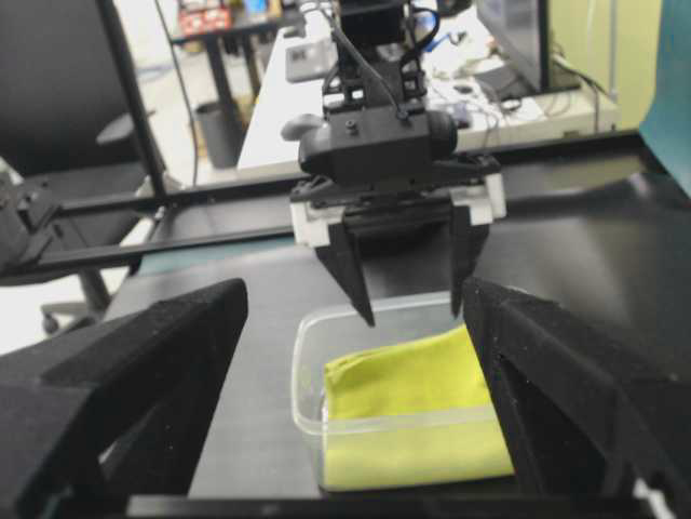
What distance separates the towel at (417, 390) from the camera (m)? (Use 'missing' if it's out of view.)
0.499 m.
